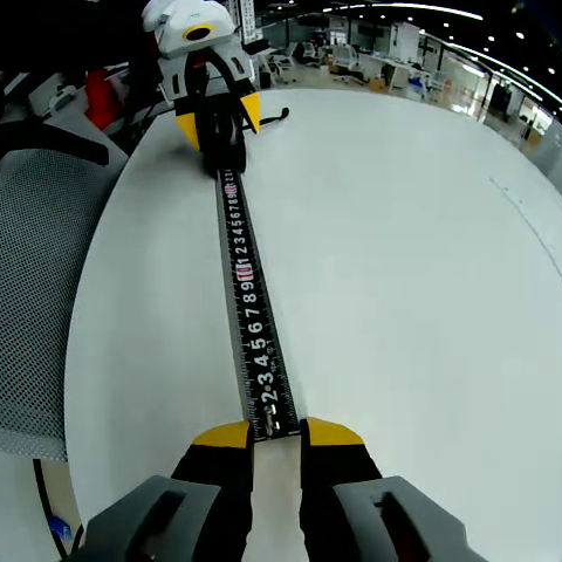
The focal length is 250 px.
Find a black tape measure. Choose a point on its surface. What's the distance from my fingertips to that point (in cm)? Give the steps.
Where the fingertips would meet: pixel (285, 411), depth ≈ 12.5 cm
Black tape measure: pixel (264, 379), depth ≈ 12.7 cm
Forward = object depth − fingertip depth = 12.7 − 12.5 = 0.2 cm
Right of the fingertips ≈ -1.1 cm
Down from the fingertips ≈ -1.8 cm
Total distance = √(forward² + right² + down²) = √(0.2² + (-1.1)² + (-1.8)²) = 2.1 cm
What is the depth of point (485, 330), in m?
0.146
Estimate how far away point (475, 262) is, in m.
0.177
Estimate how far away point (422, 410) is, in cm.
12.5
